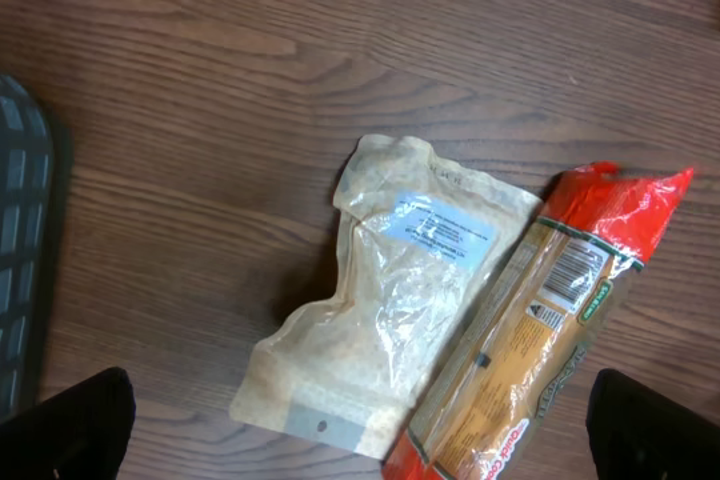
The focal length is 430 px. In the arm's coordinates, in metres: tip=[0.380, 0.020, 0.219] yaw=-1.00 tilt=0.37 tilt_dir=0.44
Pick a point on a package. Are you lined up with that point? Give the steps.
Package: pixel (590, 240)
Spot straight below the gripper: (337, 262)
Offset right in the picture ≈ 0.159 m
Offset up in the picture ≈ 0.020 m
Picture right, in the arm's axes = (cos(yaw), sin(yaw)) = (cos(-1.00), sin(-1.00)) = (0.540, -0.841)
Picture up, in the arm's axes = (-sin(yaw), cos(yaw)) = (0.841, 0.540)
Move = offset right × picture right + offset up × picture up = 0.159 × (0.540, -0.841) + 0.020 × (0.841, 0.540) = (0.103, -0.123) m
Target = tip + move = (0.380, 0.020) + (0.103, -0.123) = (0.483, -0.103) m
Distance to move = √(0.103² + (-0.123)²) = 0.160 m
Lined up (within 0.02 m)? 0.160 ≥ 0.02, so no
